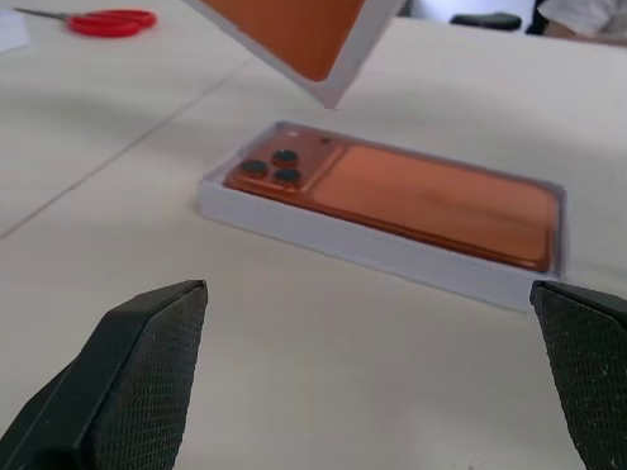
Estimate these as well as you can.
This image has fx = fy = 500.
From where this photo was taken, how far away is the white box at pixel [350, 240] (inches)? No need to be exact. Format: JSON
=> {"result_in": 9}
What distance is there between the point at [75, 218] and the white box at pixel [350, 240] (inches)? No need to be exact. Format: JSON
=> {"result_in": 6}
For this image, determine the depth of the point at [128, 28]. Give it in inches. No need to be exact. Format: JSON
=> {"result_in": 20}
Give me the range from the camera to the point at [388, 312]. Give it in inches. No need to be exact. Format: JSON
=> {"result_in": 8}
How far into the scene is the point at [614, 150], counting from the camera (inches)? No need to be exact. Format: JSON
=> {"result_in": 14}
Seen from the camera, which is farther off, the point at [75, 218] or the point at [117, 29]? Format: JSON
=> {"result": "point at [117, 29]"}
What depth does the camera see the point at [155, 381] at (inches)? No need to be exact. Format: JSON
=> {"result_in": 3}
